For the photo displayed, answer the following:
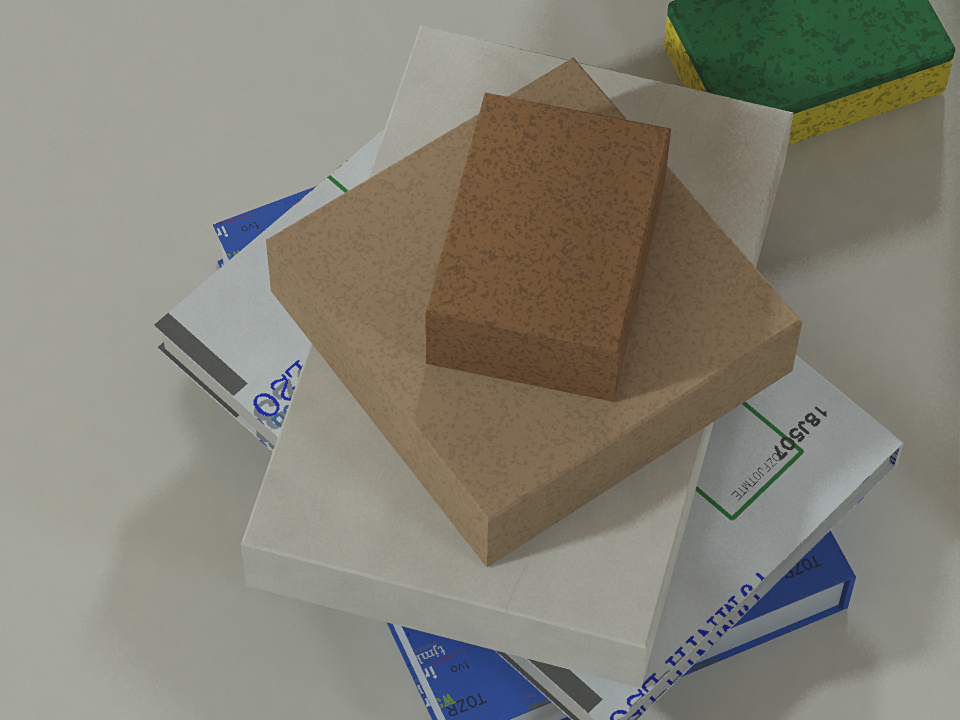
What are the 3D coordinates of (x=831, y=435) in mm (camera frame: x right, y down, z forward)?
(111, 24, 1010)

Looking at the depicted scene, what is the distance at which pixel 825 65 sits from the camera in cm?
109.4

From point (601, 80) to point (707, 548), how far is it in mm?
159

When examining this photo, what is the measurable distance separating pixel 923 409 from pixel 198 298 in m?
0.242

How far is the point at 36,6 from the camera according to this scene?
3.725ft

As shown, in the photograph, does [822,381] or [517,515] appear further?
[822,381]

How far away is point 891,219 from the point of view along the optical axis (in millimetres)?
1096

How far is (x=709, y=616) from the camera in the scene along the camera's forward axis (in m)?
0.980

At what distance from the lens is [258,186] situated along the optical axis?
1100mm

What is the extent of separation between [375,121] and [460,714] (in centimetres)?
23.5

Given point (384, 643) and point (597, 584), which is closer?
point (597, 584)

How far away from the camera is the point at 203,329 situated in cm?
102.7

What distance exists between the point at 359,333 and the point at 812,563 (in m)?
0.167

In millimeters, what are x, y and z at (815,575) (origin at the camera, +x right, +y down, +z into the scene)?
(105, 68, 1005)

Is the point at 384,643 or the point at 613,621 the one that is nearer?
the point at 613,621

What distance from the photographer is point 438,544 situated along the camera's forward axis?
3.138ft

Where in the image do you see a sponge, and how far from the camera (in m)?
(811,56), 1.096 m

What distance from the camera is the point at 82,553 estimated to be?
1033 mm
